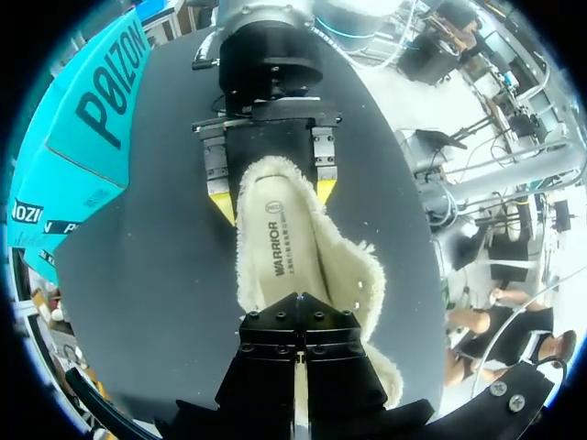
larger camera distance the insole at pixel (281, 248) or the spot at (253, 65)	the insole at pixel (281, 248)
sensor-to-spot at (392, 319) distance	22.1 centimeters
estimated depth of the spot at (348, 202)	22.4 centimeters
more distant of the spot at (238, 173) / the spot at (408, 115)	the spot at (408, 115)
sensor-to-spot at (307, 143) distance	22.3 centimeters
